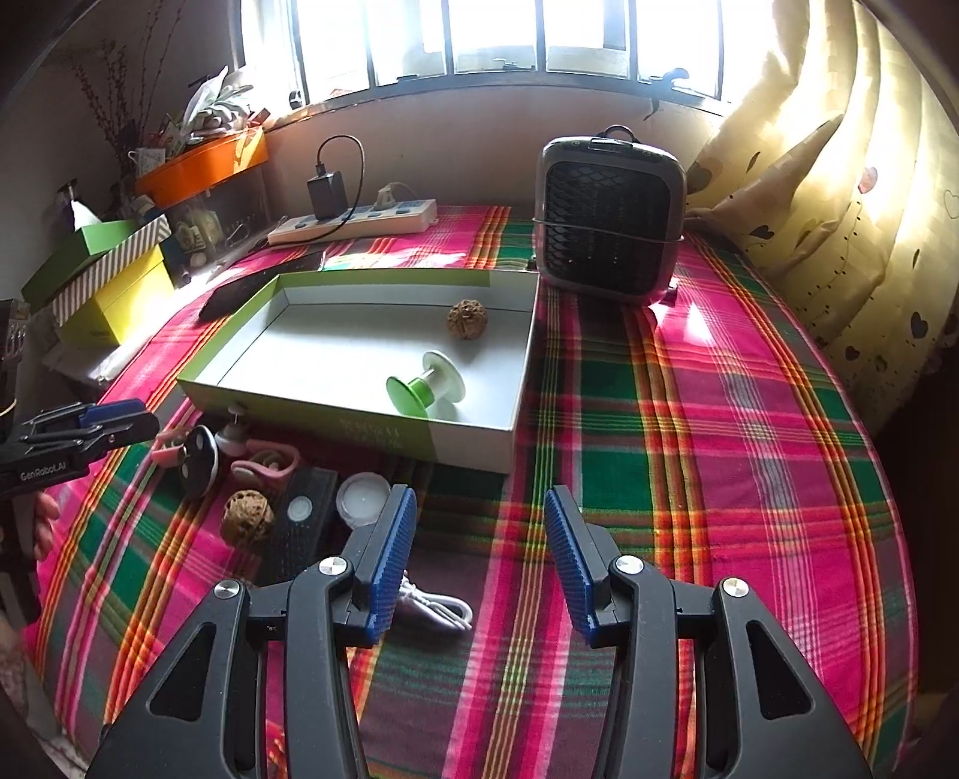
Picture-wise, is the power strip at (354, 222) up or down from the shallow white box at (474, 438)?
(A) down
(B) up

(B) up

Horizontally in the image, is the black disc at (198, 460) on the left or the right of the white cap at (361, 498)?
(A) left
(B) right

(A) left

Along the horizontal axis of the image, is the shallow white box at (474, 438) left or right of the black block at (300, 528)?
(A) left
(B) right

(B) right

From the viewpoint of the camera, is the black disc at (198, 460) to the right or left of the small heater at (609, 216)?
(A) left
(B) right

(A) left

